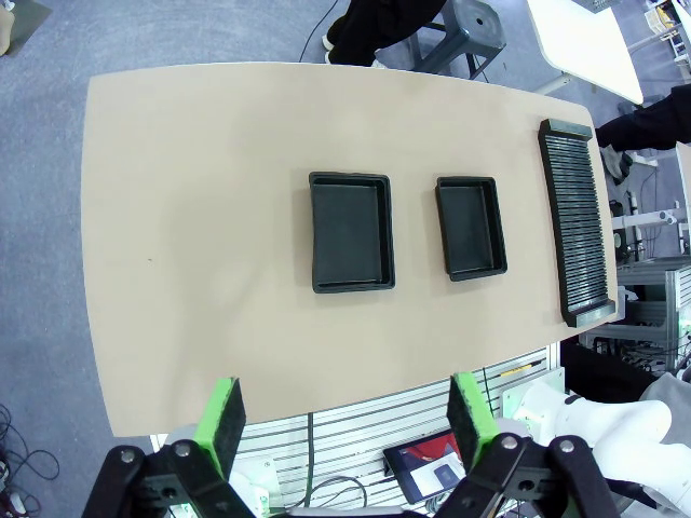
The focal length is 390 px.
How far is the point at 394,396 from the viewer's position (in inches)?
31.95

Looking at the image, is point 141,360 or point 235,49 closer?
point 141,360

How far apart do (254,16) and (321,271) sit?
4.732ft

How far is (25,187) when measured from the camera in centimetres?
112.9

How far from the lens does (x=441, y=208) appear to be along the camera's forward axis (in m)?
0.68

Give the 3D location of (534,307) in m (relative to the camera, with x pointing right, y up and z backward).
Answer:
(0.413, -0.094, -0.776)

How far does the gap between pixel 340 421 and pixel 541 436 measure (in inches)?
20.64

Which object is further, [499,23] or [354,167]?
[499,23]

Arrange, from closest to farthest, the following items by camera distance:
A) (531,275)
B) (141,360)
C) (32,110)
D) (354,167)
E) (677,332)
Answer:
(141,360)
(354,167)
(531,275)
(32,110)
(677,332)

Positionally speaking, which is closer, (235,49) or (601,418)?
(601,418)

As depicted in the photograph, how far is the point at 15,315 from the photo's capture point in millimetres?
1109

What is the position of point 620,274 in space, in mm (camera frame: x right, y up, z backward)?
(1403, -55, -1638)

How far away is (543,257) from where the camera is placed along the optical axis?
0.79 metres

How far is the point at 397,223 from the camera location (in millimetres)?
673

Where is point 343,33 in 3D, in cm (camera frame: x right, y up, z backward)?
(-0.6, 86.9, -129.2)

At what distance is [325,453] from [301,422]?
0.09 meters

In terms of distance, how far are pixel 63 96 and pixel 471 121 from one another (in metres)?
1.53

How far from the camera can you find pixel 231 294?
0.58 m

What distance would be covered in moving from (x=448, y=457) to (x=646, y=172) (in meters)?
3.06

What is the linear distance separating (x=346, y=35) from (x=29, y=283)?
1.53m

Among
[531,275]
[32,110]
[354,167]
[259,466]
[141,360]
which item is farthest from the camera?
[32,110]

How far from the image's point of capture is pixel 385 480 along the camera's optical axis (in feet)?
2.62

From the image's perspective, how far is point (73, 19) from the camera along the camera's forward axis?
3.829 feet
